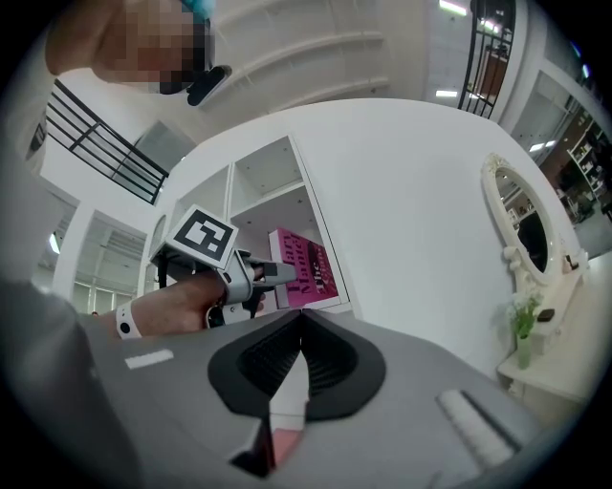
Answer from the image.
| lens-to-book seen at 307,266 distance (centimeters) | 32.1 |
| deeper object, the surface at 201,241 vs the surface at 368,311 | surface at 368,311 |
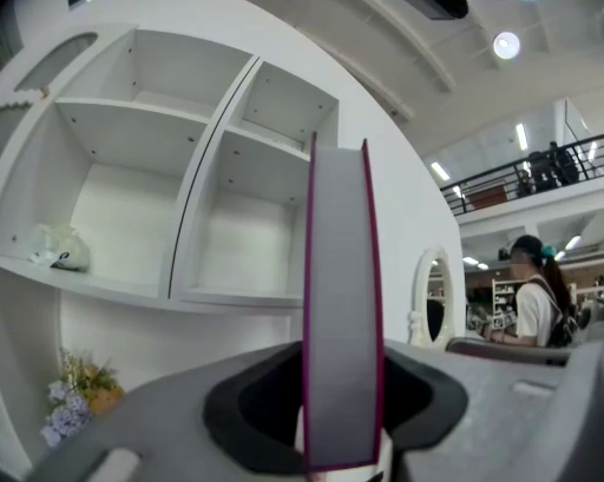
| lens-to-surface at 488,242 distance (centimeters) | 246.3 |
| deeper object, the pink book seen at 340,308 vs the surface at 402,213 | surface at 402,213 |
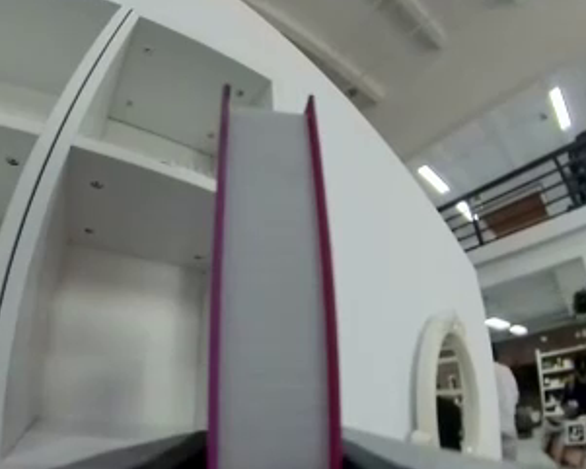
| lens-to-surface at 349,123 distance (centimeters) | 134.0 |
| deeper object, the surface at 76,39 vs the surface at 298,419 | surface at 76,39 |
